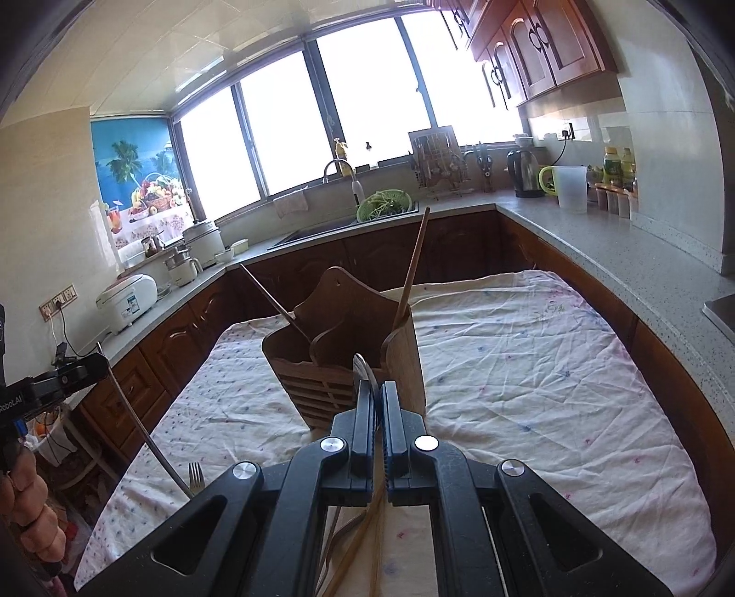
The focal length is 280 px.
* **measured depth of pixel (408, 100) (cm):** 147.3
* **measured depth of pixel (311, 395) (cm):** 29.2
* **measured depth of pixel (567, 148) (cm):** 104.3
